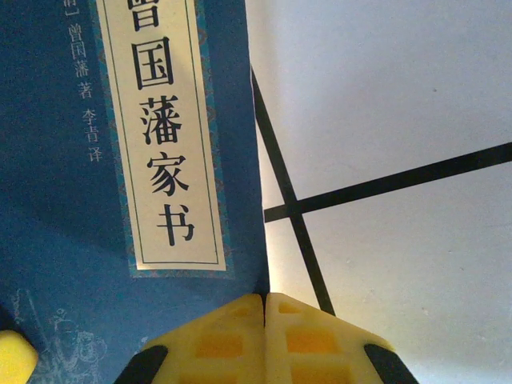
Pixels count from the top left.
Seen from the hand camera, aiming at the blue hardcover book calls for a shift up.
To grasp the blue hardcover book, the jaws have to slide left.
